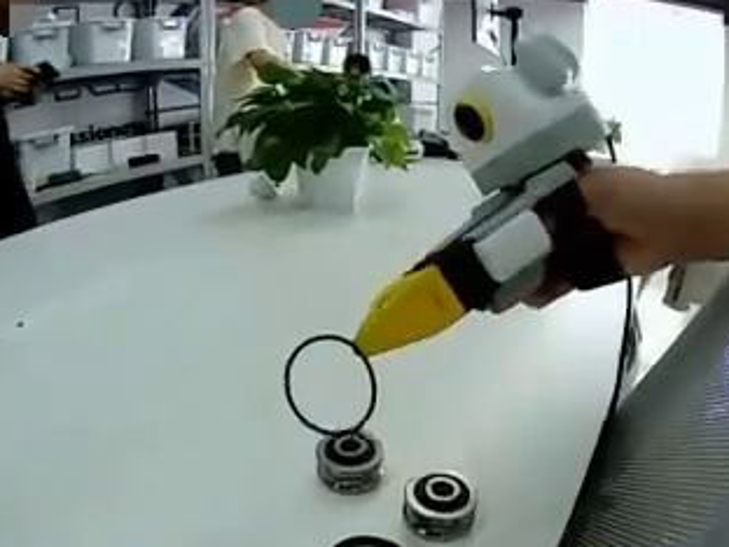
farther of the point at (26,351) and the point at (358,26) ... the point at (358,26)
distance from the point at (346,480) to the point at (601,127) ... 245 mm
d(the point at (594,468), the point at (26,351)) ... 557 mm
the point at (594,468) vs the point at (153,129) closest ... the point at (594,468)
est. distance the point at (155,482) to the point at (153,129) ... 3003 mm
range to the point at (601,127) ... 236 mm
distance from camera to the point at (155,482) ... 274 mm
